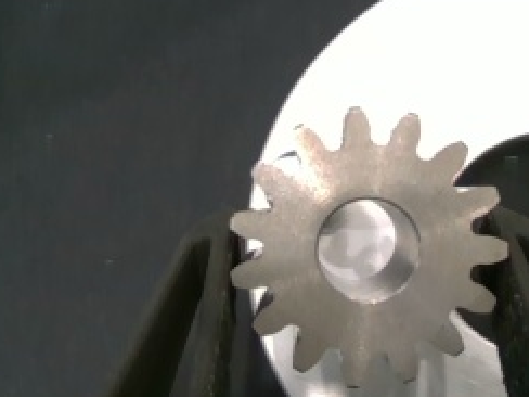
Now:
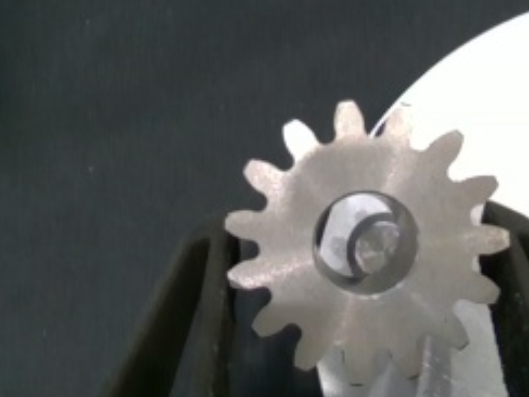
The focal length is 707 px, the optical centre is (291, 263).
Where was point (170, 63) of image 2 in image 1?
[120, 39]
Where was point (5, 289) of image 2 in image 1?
out of view
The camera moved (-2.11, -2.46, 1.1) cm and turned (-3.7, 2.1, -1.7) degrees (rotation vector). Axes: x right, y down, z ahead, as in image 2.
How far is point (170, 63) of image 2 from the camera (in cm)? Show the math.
In image 1: (120, 39)
Lens distortion: small
Corrected for the turn = (120, 39) rotated by (3.7, -2.1, 1.7) degrees = (96, -20)
Disparity in y = -20 − 63 = -83 px
Pixels from centre = -20 − 263 = -283 px
Depth = (focal length × move down − pixels from centre × move ahead) / disparity = (707 × (-2.46) − (-283) × 1.1) / (-83) = (-1739.22 − (-311.3)) / (-83) = -1427.92 / (-83) = 17.2 cm
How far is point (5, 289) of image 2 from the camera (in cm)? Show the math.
In image 1: out of view, so can't triangulate
Estimated depth ≈ 17.8 cm
